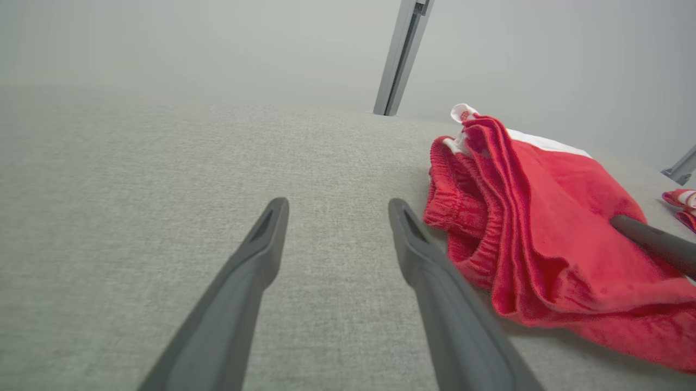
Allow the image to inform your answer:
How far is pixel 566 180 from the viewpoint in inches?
8.33

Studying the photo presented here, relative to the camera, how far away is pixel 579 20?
0.575m

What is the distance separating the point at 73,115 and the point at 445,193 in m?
0.349

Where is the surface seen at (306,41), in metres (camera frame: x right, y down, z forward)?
(-0.087, -0.309, 0.563)

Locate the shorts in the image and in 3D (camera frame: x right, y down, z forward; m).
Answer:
(544, 217), at (0.114, 0.018, 0.154)

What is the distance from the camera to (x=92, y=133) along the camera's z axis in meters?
0.226

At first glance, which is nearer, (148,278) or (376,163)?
(148,278)

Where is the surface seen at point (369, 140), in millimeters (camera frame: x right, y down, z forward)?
(24, -51, 294)

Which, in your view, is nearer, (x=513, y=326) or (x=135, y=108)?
(x=513, y=326)

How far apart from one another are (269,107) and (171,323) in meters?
0.264

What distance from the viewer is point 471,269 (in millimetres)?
160

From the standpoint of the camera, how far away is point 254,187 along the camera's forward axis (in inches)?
7.98

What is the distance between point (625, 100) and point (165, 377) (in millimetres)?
1066

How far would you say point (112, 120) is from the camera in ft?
0.818

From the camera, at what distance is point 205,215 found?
0.573ft

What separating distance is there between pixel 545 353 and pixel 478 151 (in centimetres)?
12.9

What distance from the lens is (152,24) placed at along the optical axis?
51.8cm

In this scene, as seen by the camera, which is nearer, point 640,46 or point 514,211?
point 514,211
